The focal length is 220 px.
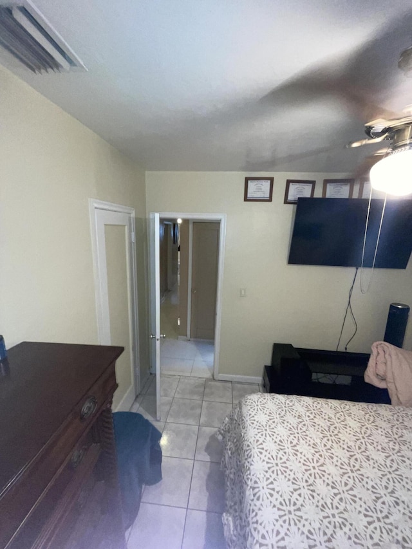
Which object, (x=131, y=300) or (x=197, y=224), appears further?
(x=197, y=224)

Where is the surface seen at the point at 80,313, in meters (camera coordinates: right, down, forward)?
(-0.81, 0.25, 1.40)

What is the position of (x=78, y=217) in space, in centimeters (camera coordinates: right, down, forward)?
(-78, -35, 133)

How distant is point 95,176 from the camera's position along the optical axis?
1.48 metres

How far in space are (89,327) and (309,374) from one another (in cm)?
208

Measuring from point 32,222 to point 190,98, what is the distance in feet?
3.06

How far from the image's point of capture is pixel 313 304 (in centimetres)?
244

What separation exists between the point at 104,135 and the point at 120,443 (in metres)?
2.05

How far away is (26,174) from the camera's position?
0.96m

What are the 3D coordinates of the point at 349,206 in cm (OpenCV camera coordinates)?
(135, -64, 204)

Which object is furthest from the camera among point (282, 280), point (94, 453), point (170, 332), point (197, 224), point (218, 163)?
point (170, 332)

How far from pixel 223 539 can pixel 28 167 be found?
2287mm

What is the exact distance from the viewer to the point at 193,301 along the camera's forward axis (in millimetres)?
3688

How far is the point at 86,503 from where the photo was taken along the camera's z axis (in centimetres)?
86

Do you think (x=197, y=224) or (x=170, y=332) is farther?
(x=170, y=332)

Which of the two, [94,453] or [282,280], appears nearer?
[94,453]

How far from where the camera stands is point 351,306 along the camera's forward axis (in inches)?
93.7

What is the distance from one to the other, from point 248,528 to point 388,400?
1.94 m

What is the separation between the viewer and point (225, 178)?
2277 millimetres

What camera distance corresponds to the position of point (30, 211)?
990 mm

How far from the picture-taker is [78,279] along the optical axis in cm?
136

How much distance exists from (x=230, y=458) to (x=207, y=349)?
6.99 ft

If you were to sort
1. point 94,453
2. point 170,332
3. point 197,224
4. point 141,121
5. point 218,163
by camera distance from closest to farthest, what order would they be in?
1. point 94,453
2. point 141,121
3. point 218,163
4. point 197,224
5. point 170,332
